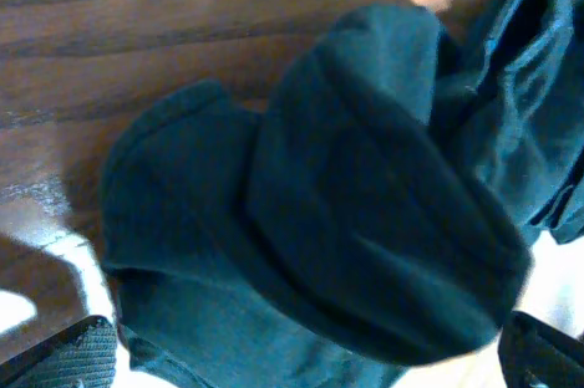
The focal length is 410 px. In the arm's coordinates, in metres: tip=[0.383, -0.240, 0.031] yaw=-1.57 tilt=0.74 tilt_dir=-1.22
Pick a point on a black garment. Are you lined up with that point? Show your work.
Black garment: pixel (325, 221)
Spot straight below the gripper: (273, 318)
Gap right in the picture ≈ 0.000 m
Gap up in the picture ≈ 0.030 m
Picture right, in the arm's axes = (cos(yaw), sin(yaw)) = (cos(-1.57), sin(-1.57)) = (0.001, -1.000)
Picture up, in the arm's axes = (-sin(yaw), cos(yaw)) = (1.000, 0.001)
Move = gap right × picture right + gap up × picture up = 0.000 × (0.001, -1.000) + 0.030 × (1.000, 0.001) = (0.030, 0.000) m
New position = tip + move = (0.383, -0.240) + (0.030, 0.000) = (0.413, -0.240) m
Length of the move = √(0.030² + 0.000²) = 0.030 m
Lined up (within 0.02 m)? 0.030 ≥ 0.02, so no
